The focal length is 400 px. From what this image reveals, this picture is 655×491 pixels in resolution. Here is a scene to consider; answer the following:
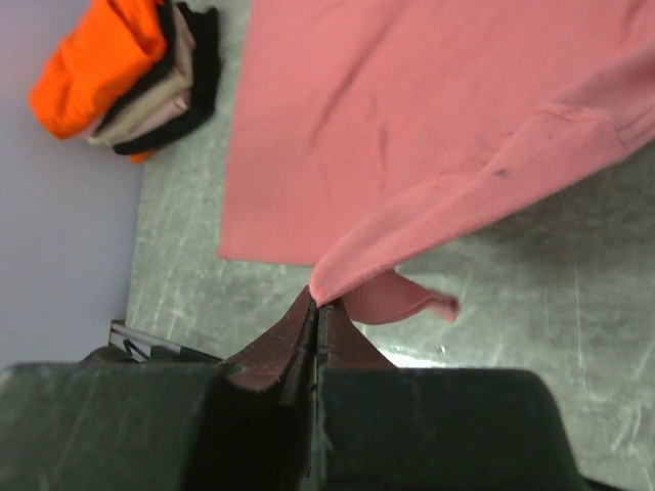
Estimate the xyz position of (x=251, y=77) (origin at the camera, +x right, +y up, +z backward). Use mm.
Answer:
(-133, 262, -629)

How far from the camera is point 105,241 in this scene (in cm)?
81.4

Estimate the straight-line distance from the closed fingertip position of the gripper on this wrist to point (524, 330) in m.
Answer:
0.26

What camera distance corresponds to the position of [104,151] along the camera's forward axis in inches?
31.97

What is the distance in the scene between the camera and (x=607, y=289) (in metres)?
0.30

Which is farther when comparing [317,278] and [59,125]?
[59,125]

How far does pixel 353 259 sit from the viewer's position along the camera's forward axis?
0.15 meters

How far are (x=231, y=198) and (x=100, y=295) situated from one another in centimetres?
40.7

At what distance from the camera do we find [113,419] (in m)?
0.03

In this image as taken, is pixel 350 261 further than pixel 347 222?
No

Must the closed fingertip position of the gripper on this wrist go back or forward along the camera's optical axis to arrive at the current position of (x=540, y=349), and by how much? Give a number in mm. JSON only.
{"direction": "forward", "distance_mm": 178}

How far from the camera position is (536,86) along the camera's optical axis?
352 millimetres

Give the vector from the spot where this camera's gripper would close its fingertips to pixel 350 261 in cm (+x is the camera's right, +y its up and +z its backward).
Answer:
(1.1, 1.2, -0.3)

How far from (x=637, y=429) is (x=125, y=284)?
0.87 metres

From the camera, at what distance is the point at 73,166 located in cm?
76.9

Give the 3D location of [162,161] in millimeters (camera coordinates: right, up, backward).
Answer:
(-342, 163, -788)

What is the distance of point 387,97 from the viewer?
0.46m

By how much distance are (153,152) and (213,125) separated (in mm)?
211

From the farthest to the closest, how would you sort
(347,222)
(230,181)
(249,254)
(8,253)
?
(8,253) > (230,181) > (249,254) > (347,222)

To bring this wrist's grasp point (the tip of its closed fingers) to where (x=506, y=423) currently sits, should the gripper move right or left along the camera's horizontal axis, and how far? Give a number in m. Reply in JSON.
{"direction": "right", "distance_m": 0.018}

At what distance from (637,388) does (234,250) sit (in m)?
0.50

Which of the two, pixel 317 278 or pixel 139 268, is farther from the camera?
pixel 139 268

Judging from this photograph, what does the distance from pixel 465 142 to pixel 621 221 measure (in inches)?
5.92

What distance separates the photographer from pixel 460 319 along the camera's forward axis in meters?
0.37

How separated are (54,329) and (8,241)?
180mm

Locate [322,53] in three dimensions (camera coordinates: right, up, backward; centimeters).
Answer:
(-1.7, 25.2, -53.1)

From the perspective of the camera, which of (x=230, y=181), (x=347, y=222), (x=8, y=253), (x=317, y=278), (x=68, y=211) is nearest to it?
(x=317, y=278)
